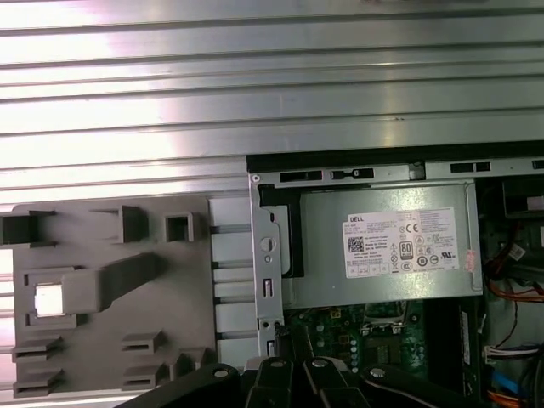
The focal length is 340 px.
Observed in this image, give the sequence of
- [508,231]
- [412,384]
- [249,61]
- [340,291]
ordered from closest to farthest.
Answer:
[412,384] → [340,291] → [508,231] → [249,61]

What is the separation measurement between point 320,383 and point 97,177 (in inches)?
14.34

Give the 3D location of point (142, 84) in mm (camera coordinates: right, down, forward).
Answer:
(-150, -142, 385)

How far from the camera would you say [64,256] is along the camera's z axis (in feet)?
1.212

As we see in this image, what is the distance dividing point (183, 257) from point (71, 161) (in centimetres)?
16.9

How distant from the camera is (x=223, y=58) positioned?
0.388 meters

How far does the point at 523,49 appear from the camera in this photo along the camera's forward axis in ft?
1.302

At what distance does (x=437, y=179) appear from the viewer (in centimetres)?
22.0

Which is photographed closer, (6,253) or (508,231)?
(508,231)

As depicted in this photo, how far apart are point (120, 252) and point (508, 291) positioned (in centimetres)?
41.9

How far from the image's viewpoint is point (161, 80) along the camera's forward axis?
38.5 cm

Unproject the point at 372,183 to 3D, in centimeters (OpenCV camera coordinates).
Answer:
(6.5, -1.6, 21.8)

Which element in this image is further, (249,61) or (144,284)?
(249,61)

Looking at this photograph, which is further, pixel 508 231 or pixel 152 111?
pixel 152 111

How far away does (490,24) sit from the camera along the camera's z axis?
0.397m

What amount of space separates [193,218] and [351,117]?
8.36 inches

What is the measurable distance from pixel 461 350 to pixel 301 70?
35.6 centimetres

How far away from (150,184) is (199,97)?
11.4cm

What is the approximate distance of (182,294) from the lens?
37.2cm

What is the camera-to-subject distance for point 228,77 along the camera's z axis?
0.387m

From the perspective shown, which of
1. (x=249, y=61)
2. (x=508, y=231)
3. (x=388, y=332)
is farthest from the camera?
(x=249, y=61)

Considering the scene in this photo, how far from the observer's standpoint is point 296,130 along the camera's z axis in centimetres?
38.7

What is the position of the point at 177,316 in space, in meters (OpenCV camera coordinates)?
(-0.105, 0.120, 0.371)
